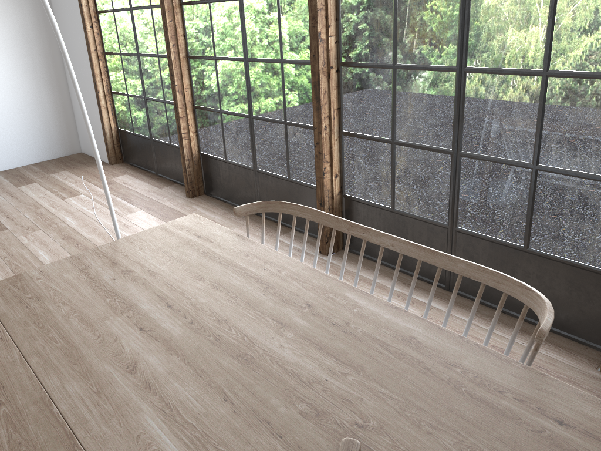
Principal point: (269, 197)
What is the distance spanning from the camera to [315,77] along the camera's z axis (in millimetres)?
3174

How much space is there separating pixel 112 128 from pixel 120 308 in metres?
4.70

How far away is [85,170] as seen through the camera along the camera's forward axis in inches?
238

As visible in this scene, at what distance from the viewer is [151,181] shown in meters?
5.46

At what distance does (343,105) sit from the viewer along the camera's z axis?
3266 mm

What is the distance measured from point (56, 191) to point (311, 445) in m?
4.86

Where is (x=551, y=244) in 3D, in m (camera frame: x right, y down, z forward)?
(1.35, 0.22, 2.48)

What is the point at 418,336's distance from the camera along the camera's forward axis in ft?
4.75

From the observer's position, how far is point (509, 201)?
2586 mm

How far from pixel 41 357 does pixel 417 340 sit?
1.06m

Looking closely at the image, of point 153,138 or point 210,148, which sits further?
point 153,138

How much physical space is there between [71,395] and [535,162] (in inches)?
85.5

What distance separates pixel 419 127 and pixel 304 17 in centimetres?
106

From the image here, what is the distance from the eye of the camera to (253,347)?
1454 millimetres

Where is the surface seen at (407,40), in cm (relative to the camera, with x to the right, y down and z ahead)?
(73, -84, 278)

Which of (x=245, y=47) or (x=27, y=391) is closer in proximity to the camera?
(x=27, y=391)

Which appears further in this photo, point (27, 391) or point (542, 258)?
point (542, 258)

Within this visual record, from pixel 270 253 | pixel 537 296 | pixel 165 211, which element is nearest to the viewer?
pixel 537 296

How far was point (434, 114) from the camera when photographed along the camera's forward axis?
109 inches

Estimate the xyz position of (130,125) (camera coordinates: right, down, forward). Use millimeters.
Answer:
(-1568, -802, 5800)

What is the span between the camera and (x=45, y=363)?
4.77 feet

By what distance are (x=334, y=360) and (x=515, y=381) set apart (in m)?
0.44

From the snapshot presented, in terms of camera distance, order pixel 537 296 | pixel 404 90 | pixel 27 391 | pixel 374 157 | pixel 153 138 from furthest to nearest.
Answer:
pixel 153 138, pixel 374 157, pixel 404 90, pixel 537 296, pixel 27 391
